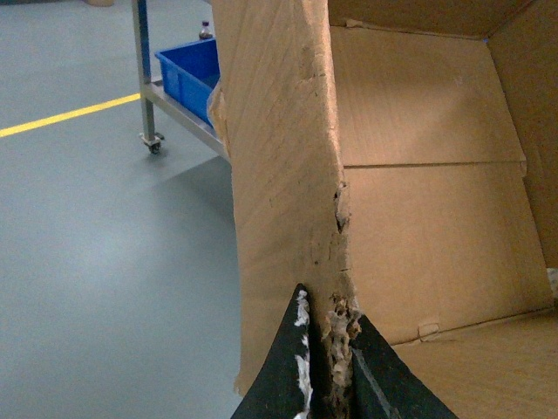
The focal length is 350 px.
- how much further is the surface at (529, 155) than the surface at (302, 109) from the cam
In m, please. Return JSON.
- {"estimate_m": 0.264}
- how much further is the surface at (536, 36) than the surface at (409, 385) from the cam
In m, please. Return JSON.
- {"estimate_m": 0.281}
- Depth estimate for the surface at (389, 30), please. In m, please. Return JSON.
- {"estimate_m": 0.345}
- Estimate the distance between the camera and the surface at (544, 202). In m, please. Return JSON.
- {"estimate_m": 0.348}
- Measure how far the surface at (529, 155) and the surface at (536, 36) are from each other. In m, please. Return JSON.
- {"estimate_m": 0.117}
